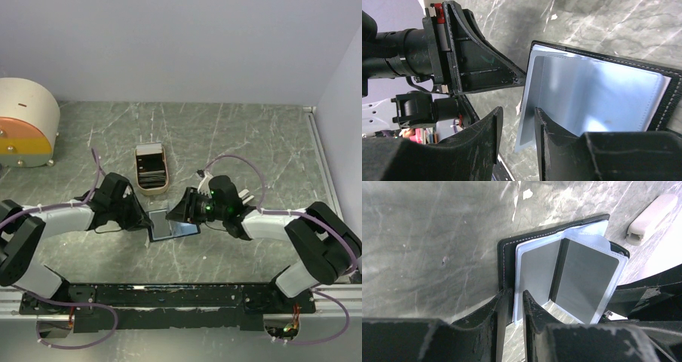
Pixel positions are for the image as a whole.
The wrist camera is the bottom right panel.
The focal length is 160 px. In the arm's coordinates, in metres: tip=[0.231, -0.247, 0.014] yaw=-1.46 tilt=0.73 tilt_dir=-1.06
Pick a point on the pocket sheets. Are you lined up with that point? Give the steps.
Pocket sheets: pixel (539, 267)
Where the gripper would land, going straight down: (514, 291)
Offset right in the picture ≈ 0.031 m
Offset up in the picture ≈ 0.014 m
Picture right, in the arm's axes = (cos(yaw), sin(yaw)) = (cos(-1.46), sin(-1.46)) = (0.111, -0.994)
Picture up, in the arm's axes = (-sin(yaw), cos(yaw)) = (0.994, 0.111)
Move = offset right · picture right + offset up · picture up = 0.031 · (0.111, -0.994) + 0.014 · (0.994, 0.111) = (0.017, -0.029) m
New position = tip + move = (0.231, -0.247) + (0.017, -0.029) = (0.248, -0.276) m
Distance to move = √(0.017² + (-0.029)²) = 0.034 m
Lined up (within 0.02 m)? 0.034 ≥ 0.02, so no
